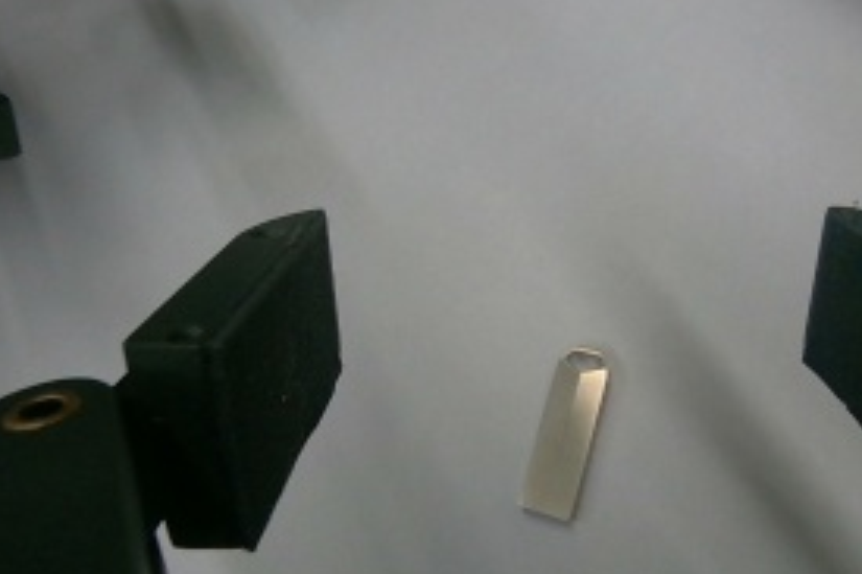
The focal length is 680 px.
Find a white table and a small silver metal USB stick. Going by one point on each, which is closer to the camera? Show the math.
White table: at (741, 79), depth ≈ 17.9 cm
Small silver metal USB stick: at (565, 434), depth ≈ 15.6 cm
Comparison: 15.6 < 17.9
Closer: small silver metal USB stick
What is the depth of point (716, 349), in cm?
15.5
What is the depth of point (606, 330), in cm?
16.3
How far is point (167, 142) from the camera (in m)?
0.23
